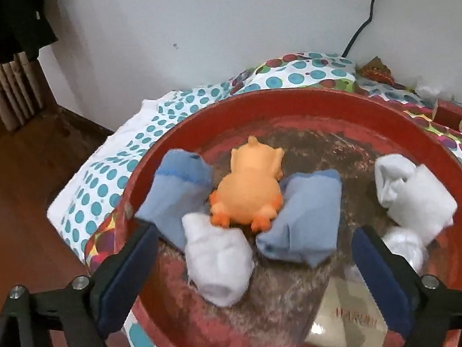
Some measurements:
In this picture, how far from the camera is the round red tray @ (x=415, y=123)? 25.4 centimeters
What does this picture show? A gripper reaches over a worn round red tray holding an orange toy, rolled blue and white cloths and a beige box, all set on a dotted cloth.
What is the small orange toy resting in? A round red tray
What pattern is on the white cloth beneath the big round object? The cloth has a pattern of teal and blue polka dots.
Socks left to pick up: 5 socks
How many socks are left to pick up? There are 5 socks left to pick up.
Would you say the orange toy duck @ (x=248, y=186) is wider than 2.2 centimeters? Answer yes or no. yes
